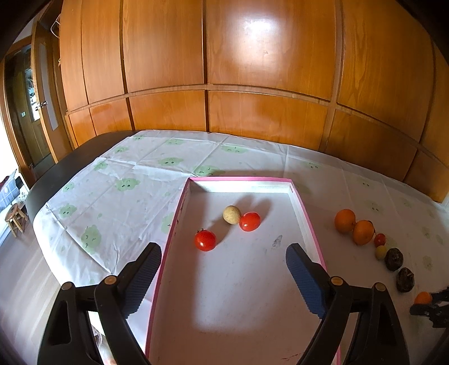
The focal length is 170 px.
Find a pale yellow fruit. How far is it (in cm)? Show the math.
Pixel: (231, 213)
Edge pixels: (223, 210), (239, 218)
Size in pixels = sqrt((239 - 223)**2 + (218 - 210)**2) = 18 px
Actual size ~ 2.5 cm
Distance from the camera = focal length * actual size / size in pixels = 170 * 2.5 / 18 = 23.6 cm
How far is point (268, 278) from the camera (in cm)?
18.8
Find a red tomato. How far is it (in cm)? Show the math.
Pixel: (250, 221)
Edge pixels: (240, 226), (259, 216)
Size in pixels = sqrt((259 - 240)**2 + (226 - 216)**2) = 21 px
Actual size ~ 3.0 cm
Distance from the camera = focal length * actual size / size in pixels = 170 * 3.0 / 21 = 24.3 cm
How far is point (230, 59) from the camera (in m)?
0.382
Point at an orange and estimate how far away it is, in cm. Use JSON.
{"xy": [345, 218], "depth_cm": 22.4}
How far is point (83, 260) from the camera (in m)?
0.194
